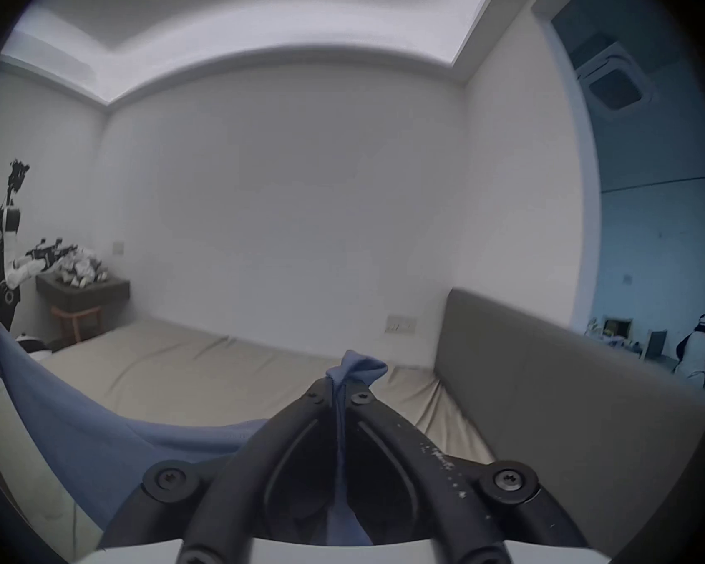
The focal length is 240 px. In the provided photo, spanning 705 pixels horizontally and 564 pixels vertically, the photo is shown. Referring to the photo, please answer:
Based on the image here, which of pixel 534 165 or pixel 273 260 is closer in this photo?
pixel 534 165

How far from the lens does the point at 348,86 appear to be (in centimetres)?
115.7

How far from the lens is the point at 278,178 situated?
1232 millimetres

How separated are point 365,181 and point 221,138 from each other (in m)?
0.988

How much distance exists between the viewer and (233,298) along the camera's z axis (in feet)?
4.304

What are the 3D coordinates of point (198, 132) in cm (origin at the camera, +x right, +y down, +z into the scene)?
(-104.2, -101.8, 117.5)

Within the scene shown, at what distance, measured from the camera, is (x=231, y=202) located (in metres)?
1.244

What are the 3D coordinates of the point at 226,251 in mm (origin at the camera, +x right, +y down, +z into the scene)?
(-754, -183, 1279)

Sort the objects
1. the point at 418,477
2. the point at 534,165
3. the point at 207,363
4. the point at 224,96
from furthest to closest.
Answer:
the point at 224,96
the point at 207,363
the point at 534,165
the point at 418,477

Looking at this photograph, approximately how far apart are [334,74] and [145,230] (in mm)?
1702

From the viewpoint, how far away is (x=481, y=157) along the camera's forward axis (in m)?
1.052

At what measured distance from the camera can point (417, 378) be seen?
1206 millimetres

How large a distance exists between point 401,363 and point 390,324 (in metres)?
0.264

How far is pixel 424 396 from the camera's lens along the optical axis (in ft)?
3.378

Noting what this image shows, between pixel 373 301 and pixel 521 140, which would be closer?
pixel 521 140

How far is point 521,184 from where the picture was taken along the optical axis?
74.5 centimetres

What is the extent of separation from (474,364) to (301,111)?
163.7cm

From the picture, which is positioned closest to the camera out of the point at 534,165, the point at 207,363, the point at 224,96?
the point at 534,165

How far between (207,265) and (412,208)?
50.24 inches

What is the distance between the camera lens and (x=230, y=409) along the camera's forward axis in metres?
0.730

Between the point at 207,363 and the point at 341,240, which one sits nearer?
the point at 207,363

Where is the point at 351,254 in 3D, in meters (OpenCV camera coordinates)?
(-0.005, -0.150, 1.290)

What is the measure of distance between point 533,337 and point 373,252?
2.976 feet
